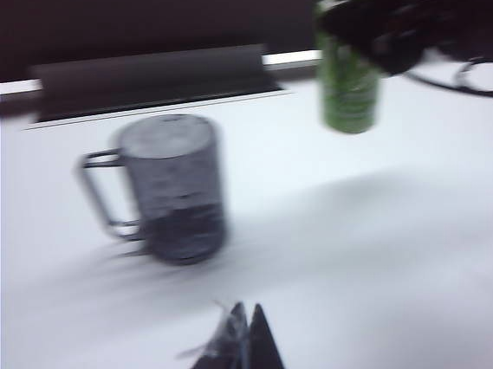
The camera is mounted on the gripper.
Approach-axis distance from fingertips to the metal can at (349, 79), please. About 25.7 cm, forward only.
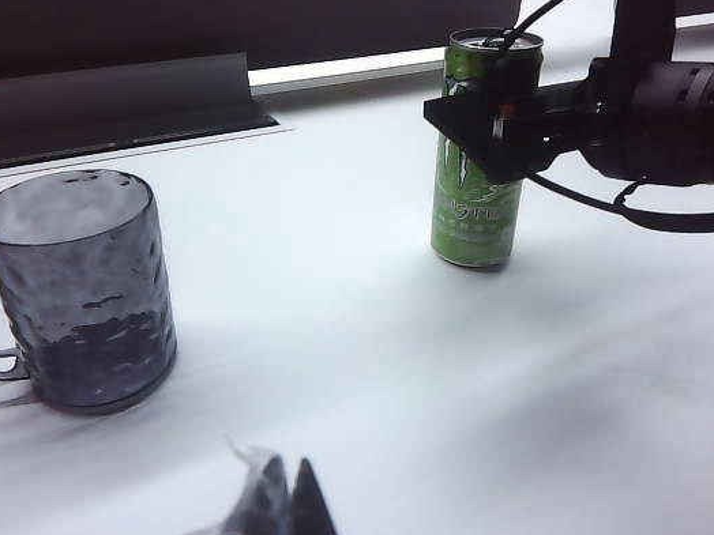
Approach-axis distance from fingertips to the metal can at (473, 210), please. About 28.6 cm, forward only.
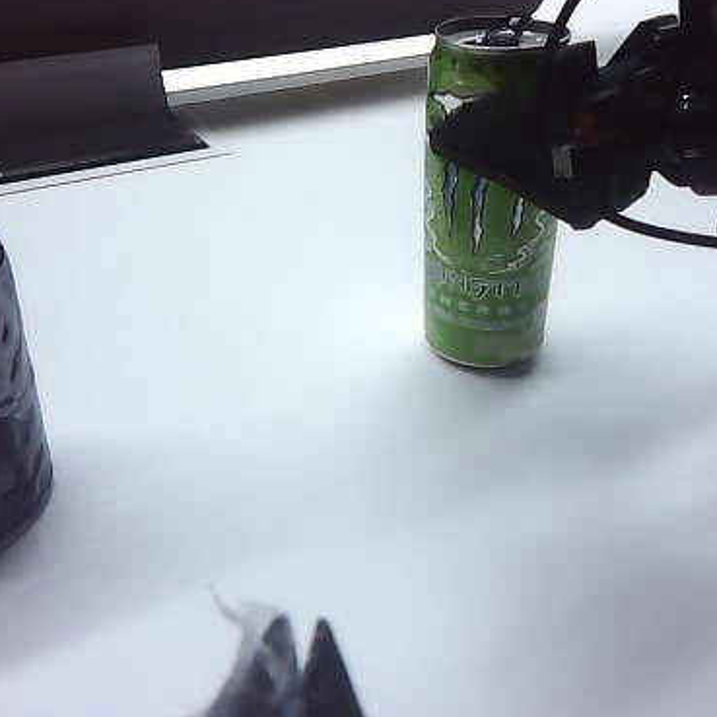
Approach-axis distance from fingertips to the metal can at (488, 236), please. About 26.7 cm, forward only.
